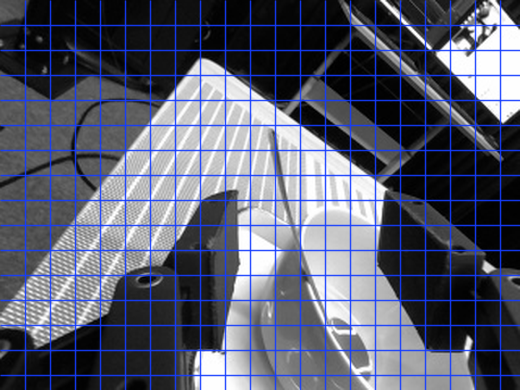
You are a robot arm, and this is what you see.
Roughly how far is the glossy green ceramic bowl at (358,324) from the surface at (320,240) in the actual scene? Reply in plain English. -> Going straight from the glossy green ceramic bowl at (358,324) to the surface at (320,240) covers 0.070 m.
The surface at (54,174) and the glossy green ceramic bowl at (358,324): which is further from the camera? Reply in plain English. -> Seen from the camera, of the surface at (54,174) and the glossy green ceramic bowl at (358,324) the further one is the surface at (54,174).
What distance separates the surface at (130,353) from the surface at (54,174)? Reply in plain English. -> The surface at (54,174) lies at a distance from the surface at (130,353) of about 1.128 m.
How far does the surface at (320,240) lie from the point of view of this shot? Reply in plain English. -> The surface at (320,240) sits 0.213 m from the camera.
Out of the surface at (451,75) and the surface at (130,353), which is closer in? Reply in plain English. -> The surface at (451,75) and the surface at (130,353) differ in depth, and the closer of them is the surface at (130,353).
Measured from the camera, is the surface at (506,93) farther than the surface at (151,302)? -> yes
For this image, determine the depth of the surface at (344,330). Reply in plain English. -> The range from the camera to the surface at (344,330) is 0.217 m.
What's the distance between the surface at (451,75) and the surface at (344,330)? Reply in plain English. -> The 3D distance between the surface at (451,75) and the surface at (344,330) comes to 2.037 m.
